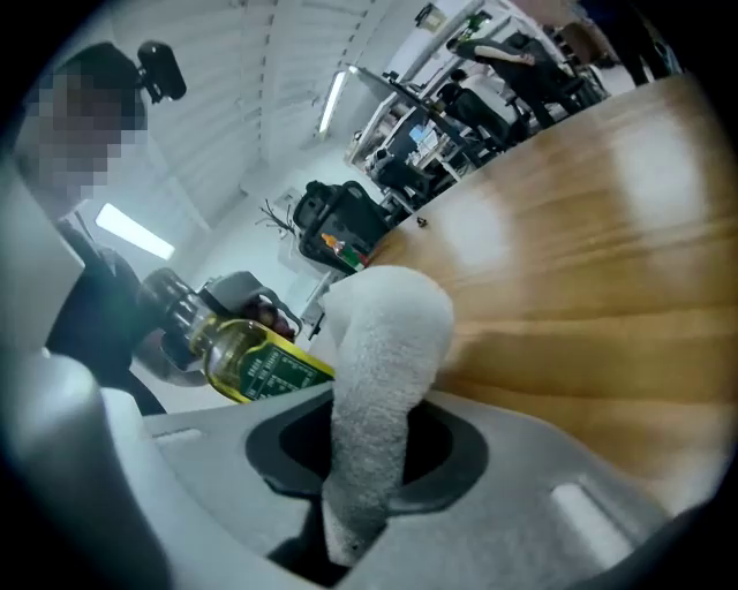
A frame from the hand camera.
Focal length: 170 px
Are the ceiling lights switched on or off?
Switched on
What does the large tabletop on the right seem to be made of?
It seems to be made of wood, or a wood-look material.
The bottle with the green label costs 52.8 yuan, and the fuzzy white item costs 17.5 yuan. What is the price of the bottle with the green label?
The bottle with the green label costs 52.8 yuan.
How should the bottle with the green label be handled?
Grip it firmly and avoid spilling
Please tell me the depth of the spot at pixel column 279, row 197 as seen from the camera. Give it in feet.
~8.2 feet
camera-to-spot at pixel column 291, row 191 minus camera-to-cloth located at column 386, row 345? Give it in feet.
~8.2 feet
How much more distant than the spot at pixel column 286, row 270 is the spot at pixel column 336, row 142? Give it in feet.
~1.7 feet
